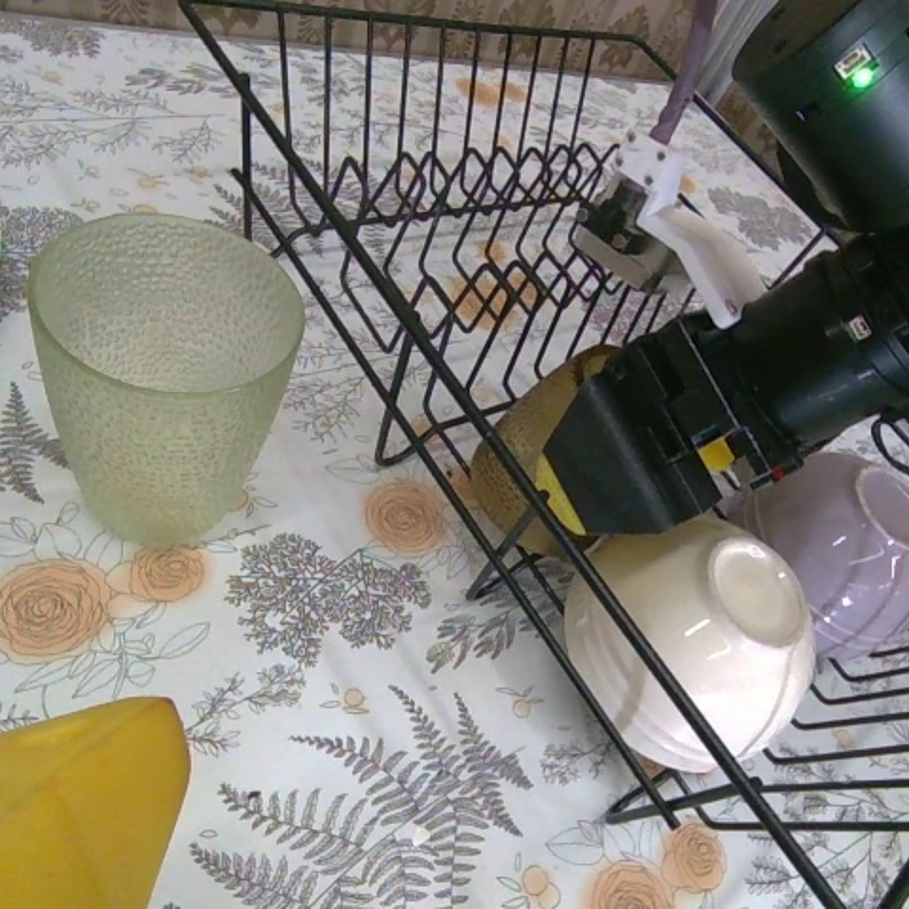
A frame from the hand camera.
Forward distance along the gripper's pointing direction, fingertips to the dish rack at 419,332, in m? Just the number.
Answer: 0.190
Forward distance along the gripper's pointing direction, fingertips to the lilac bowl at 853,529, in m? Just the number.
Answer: 0.239
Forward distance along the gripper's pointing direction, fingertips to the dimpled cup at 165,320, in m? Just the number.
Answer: 0.193
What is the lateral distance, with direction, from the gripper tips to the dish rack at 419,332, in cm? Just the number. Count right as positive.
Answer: -4.5
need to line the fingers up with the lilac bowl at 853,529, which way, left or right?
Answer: right
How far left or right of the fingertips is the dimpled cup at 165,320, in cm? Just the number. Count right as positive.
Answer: -13.8
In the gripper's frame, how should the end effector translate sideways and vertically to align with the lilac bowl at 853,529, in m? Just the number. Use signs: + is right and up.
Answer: 0.152, -0.118
